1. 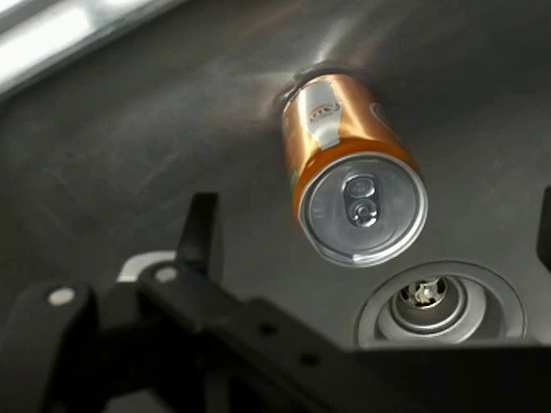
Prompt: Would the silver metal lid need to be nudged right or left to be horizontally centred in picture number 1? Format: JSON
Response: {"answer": "left"}

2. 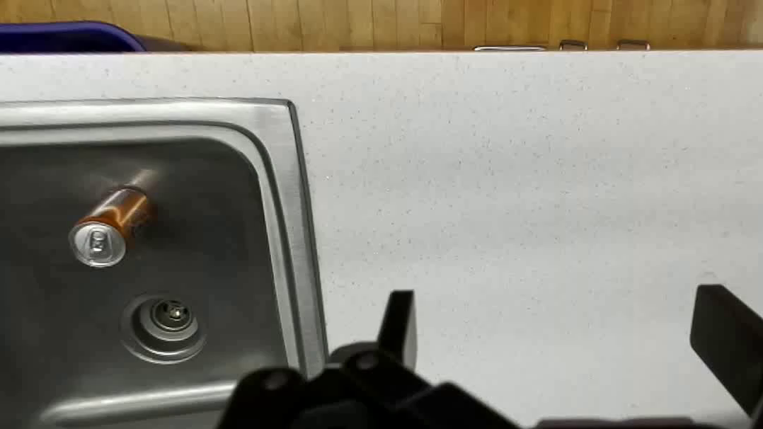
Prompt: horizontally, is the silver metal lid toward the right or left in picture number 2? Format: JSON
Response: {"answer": "left"}

